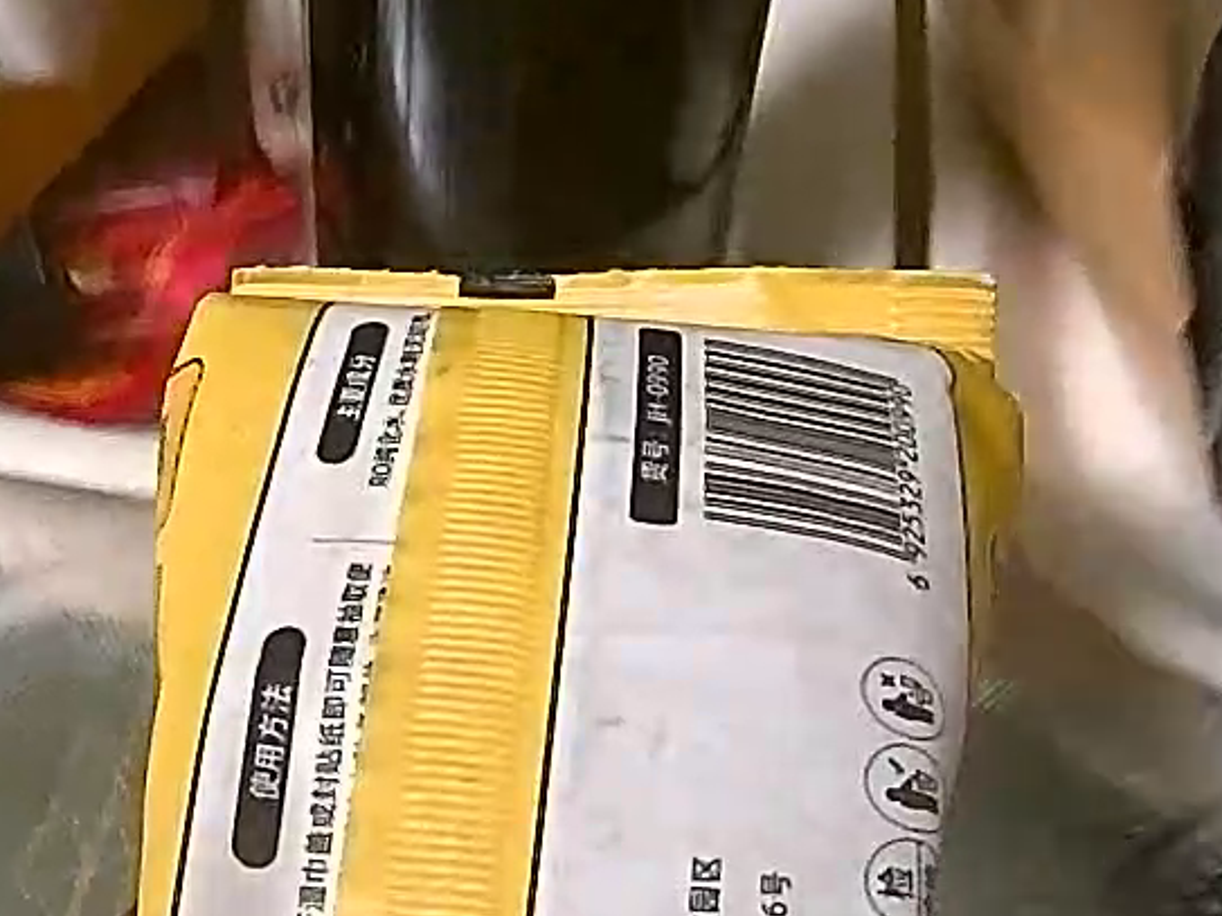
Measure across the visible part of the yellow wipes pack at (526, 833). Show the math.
Actual size ≈ 5.4 cm
Opposite edges: (146, 801), (933, 869)
Apparent size = √((933 - 146)² + (869 - 801)²) = 790 px
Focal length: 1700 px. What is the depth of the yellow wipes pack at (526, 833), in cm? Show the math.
Depth = focal length · actual size / apparent size = 1700 · 5.4 / 790 = 11.6 cm
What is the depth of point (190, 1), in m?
0.272
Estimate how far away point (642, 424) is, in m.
0.133
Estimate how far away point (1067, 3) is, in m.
0.232
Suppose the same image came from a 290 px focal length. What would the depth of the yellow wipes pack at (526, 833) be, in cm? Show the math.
Depth = focal length · actual size / apparent size = 290 · 5.4 / 790 = 2.0 cm
